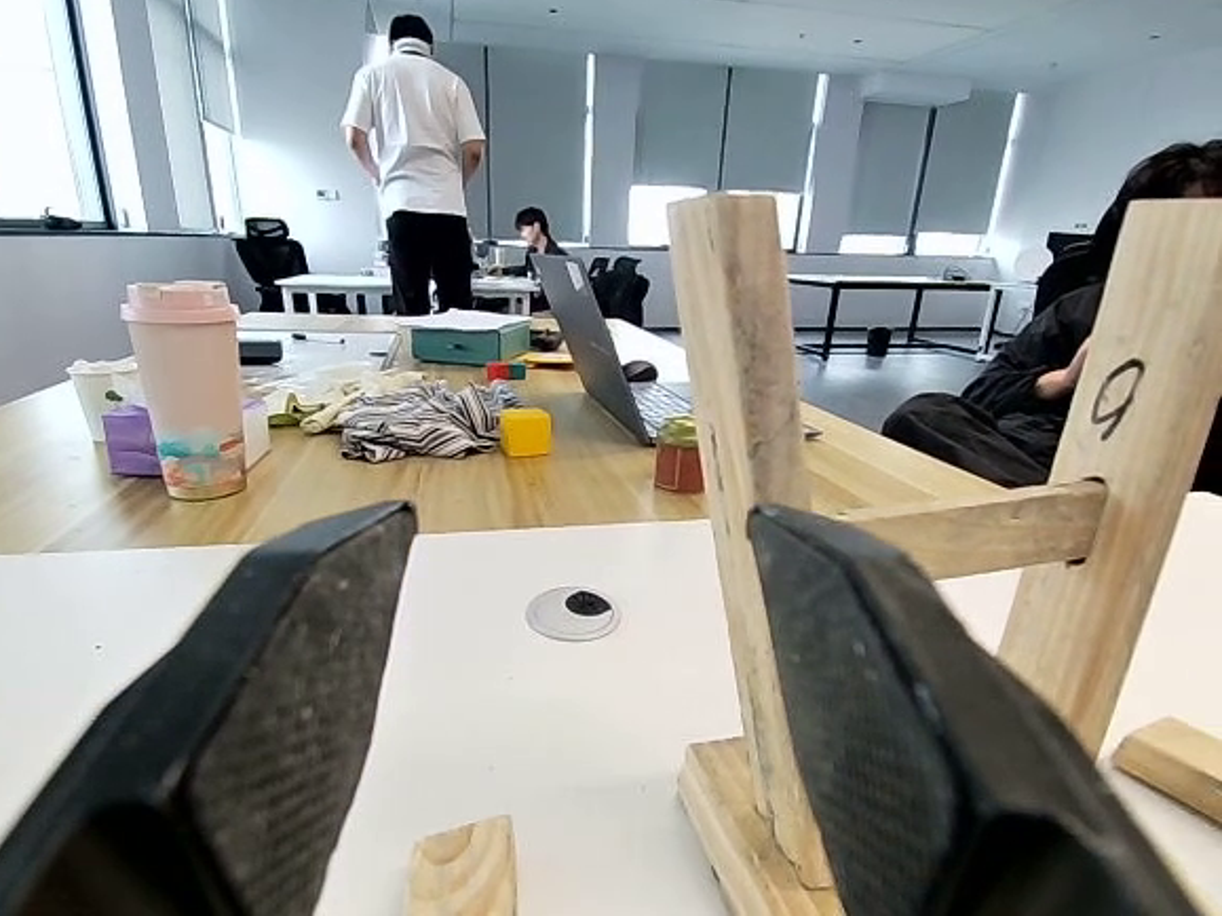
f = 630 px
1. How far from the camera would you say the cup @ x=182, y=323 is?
18.9 inches
